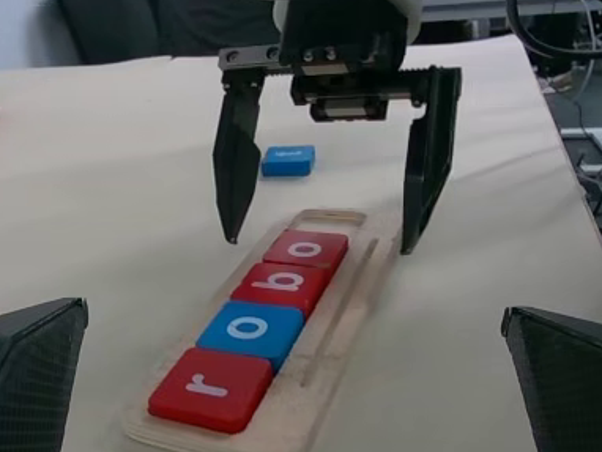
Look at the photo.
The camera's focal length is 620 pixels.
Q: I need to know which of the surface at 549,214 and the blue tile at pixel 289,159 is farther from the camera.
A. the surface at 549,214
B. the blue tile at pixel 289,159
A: B. the blue tile at pixel 289,159
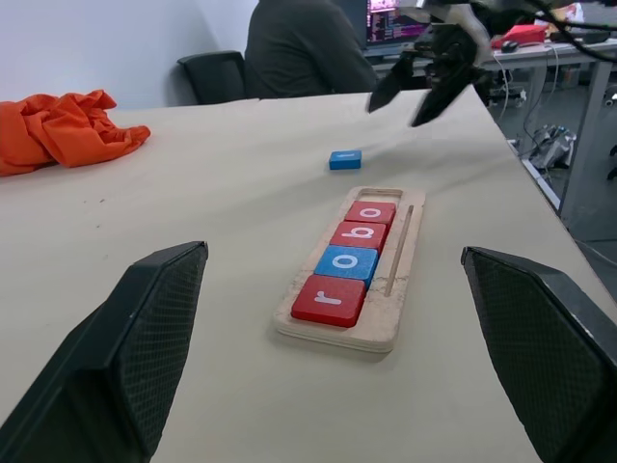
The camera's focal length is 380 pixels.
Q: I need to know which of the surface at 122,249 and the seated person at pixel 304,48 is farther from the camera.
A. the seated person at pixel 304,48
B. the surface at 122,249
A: A. the seated person at pixel 304,48
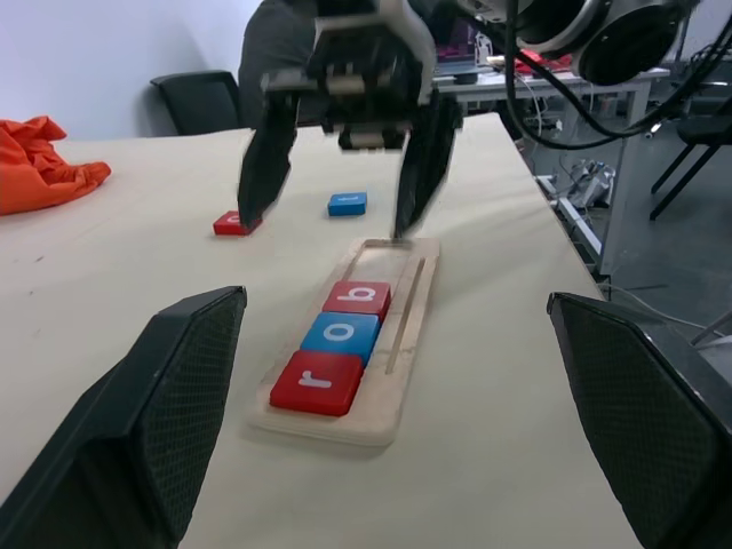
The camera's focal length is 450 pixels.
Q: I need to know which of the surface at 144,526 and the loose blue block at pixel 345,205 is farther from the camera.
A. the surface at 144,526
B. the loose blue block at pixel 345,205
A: B. the loose blue block at pixel 345,205
